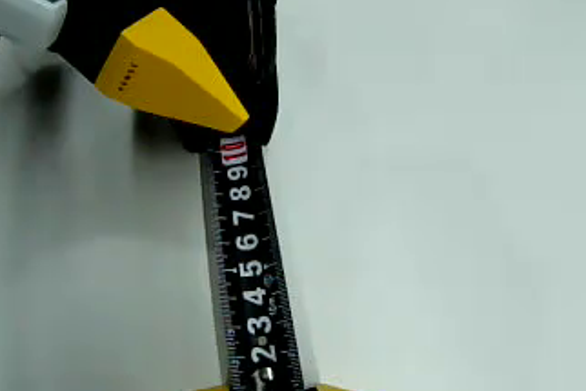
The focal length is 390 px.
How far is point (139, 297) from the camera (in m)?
0.144
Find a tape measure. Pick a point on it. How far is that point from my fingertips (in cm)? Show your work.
Where the fingertips would meet: pixel (285, 371), depth ≈ 12.5 cm
Tape measure: pixel (252, 297), depth ≈ 11.8 cm
Ahead = object depth - fingertip depth = 11.8 - 12.5 = -0.7 cm
Right of the fingertips ≈ -1.1 cm
Down from the fingertips ≈ -3.0 cm
Total distance = √(ahead² + right² + down²) = √((-0.7)² + (-1.1)² + (-3.0)²) = 3.3 cm
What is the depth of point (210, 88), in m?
0.120
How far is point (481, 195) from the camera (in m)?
0.153
